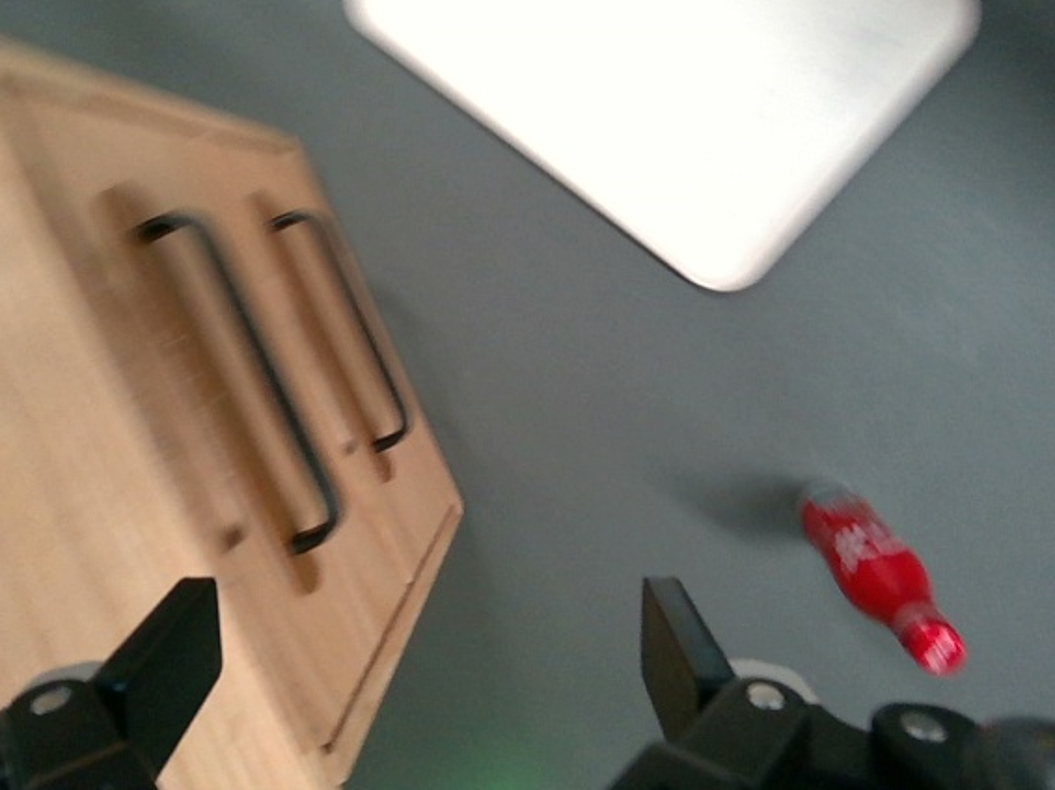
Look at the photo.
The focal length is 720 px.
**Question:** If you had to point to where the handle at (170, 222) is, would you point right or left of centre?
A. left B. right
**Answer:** A.

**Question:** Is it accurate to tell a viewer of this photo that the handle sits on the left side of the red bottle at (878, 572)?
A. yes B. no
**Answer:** A.

